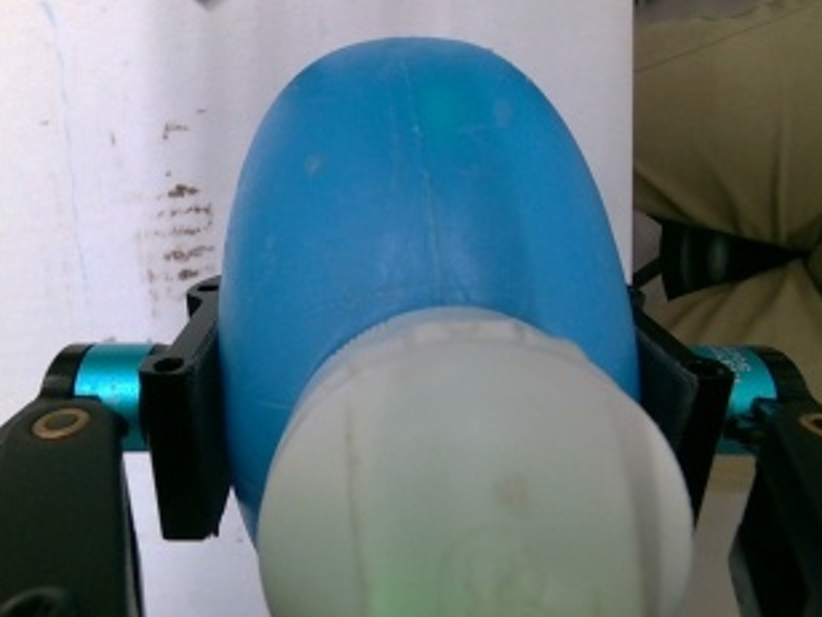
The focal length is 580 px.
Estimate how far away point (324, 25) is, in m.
0.300
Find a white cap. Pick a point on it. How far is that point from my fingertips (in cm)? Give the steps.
Where the fingertips would meet: pixel (407, 340), depth ~ 11.4 cm
White cap: pixel (476, 495), depth ~ 5.4 cm
Forward = object depth - fingertip depth = 5.4 - 11.4 = -6.0 cm
Right of the fingertips ~ 0.1 cm
Down from the fingertips ~ 1.1 cm
Straight-line distance = sqrt(forward**2 + right**2 + down**2) = sqrt((-6.0)**2 + 0.1**2 + 1.1**2) = 6.1 cm
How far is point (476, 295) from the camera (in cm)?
7.7
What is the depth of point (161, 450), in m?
0.082
